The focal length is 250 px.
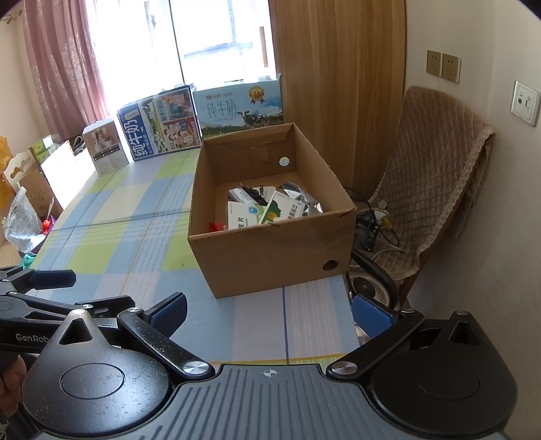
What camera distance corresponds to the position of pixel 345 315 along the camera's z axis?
0.332 meters

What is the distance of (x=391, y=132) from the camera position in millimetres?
901

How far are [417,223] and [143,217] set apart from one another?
0.813 meters

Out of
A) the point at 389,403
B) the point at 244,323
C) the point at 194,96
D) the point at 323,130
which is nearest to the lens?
the point at 389,403

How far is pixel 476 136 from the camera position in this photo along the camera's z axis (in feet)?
1.390

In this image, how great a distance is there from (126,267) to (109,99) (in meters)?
1.632

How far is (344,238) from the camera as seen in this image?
1.077ft

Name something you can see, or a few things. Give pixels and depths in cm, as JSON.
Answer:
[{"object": "chair", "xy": [436, 176], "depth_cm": 61.6}, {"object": "silver foil bag", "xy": [303, 200], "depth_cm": 41.8}]

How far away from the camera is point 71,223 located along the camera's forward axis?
0.590 m

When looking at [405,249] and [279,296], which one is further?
[405,249]

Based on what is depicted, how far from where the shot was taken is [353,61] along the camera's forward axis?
70.5 centimetres

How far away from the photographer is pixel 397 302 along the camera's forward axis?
41.0cm

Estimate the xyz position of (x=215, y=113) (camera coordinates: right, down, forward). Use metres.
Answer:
(-0.167, -0.373, 0.714)

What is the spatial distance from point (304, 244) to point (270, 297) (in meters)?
0.103

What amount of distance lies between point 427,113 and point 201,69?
5.404 feet

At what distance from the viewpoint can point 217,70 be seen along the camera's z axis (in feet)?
5.381

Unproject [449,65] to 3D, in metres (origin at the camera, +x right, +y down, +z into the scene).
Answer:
(0.533, -0.500, 0.482)

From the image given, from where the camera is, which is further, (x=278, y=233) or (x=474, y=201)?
(x=474, y=201)
